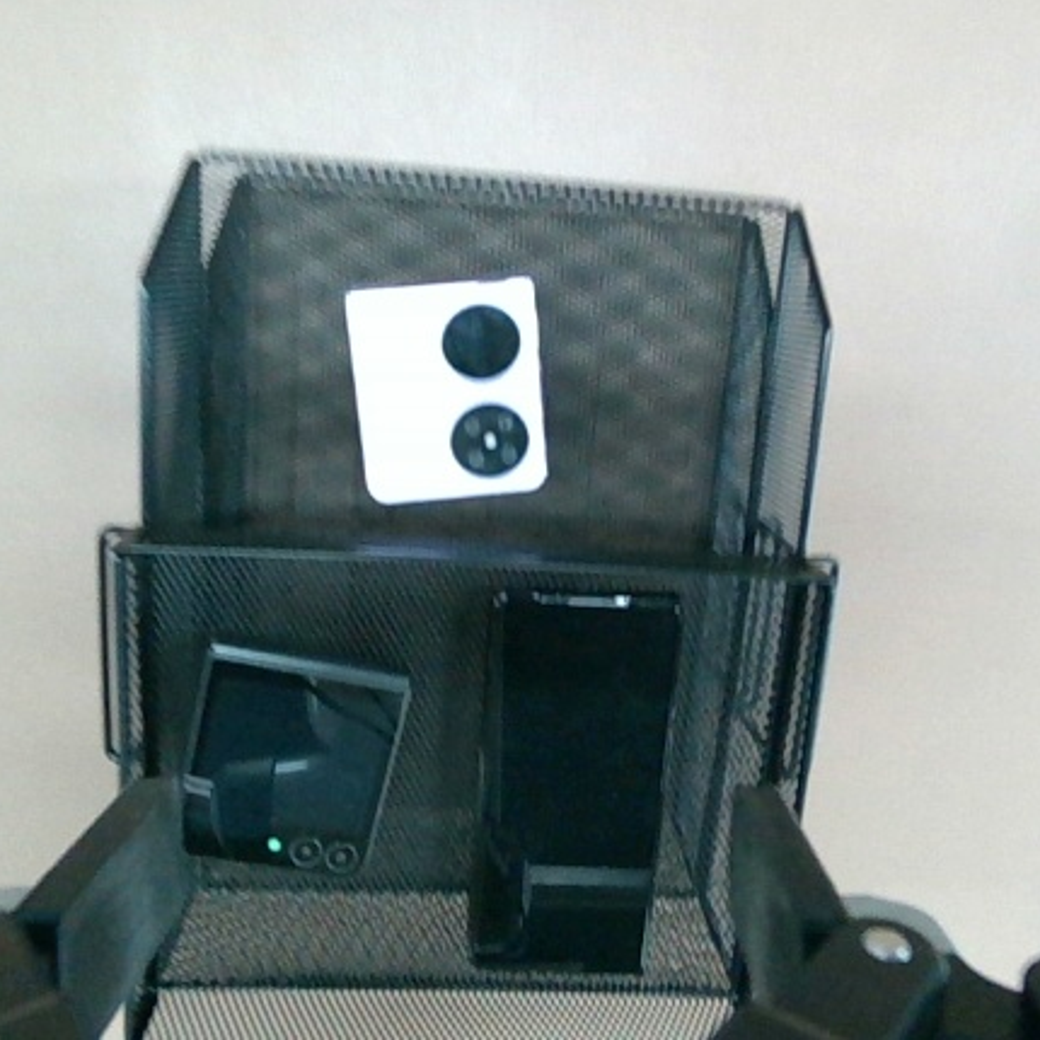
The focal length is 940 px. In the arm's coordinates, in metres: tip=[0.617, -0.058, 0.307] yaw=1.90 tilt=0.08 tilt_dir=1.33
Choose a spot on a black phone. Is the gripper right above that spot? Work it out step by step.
Black phone: at (581, 666)
Going straight down, the gripper lands at: (456, 571)
Offset right in the picture ≈ 0.046 m
Offset up in the picture ≈ -0.050 m
Picture right, in the arm's axes = (cos(yaw), sin(yaw)) = (cos(1.90), sin(1.90)) = (-0.323, 0.946)
Picture up, in the arm's axes = (-sin(yaw), cos(yaw)) = (-0.946, -0.323)
Move = offset right × picture right + offset up × picture up = 0.046 × (-0.323, 0.946) + (-0.050) × (-0.946, -0.323) = (0.032, 0.060) m
Target = tip + move = (0.617, -0.058) + (0.032, 0.060) = (0.649, 0.002) m
Length of the move = √(0.032² + 0.060²) = 0.068 m
Lined up (within 0.02 m)? 0.068 ≥ 0.02, so no
